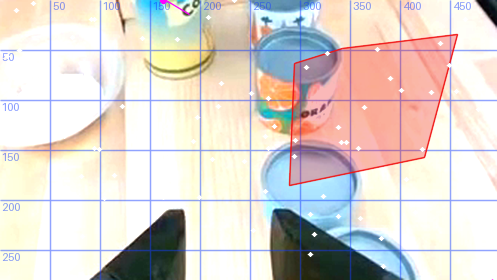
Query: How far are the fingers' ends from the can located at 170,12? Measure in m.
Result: 0.304 m away.
